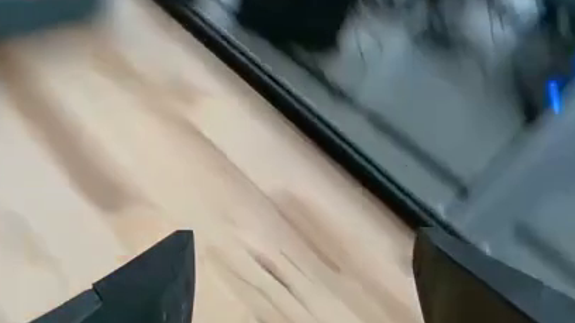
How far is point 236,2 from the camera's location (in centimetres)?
204.2

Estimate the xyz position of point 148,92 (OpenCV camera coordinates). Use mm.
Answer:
(-140, -69, 455)

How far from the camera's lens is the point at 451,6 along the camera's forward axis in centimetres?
290.3

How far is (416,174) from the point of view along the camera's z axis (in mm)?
1878

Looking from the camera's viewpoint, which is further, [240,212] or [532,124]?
[532,124]

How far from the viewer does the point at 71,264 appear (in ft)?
1.009

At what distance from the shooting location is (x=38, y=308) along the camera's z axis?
0.922 feet

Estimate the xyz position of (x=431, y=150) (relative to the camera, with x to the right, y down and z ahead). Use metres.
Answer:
(0.619, -0.047, 2.019)

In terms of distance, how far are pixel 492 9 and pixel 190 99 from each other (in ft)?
9.200

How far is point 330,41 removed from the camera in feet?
6.934

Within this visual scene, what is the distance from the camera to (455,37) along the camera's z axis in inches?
109.43

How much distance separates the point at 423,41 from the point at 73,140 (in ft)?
8.583

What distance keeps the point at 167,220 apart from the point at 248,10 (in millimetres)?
1837

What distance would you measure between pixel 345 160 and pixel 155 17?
0.953 ft

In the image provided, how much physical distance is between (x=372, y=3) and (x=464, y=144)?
47.25 inches

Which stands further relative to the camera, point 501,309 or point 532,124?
point 532,124

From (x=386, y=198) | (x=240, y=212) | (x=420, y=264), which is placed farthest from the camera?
(x=386, y=198)

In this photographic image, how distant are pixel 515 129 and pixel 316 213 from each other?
7.406ft

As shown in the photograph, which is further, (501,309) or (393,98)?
(393,98)

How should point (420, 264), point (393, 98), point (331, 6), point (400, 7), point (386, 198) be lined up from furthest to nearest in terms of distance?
1. point (400, 7)
2. point (393, 98)
3. point (331, 6)
4. point (386, 198)
5. point (420, 264)

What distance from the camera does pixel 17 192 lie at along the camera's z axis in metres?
0.333

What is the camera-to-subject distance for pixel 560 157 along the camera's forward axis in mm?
1269

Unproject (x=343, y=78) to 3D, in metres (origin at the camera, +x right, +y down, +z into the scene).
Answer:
(0.257, -0.388, 2.181)
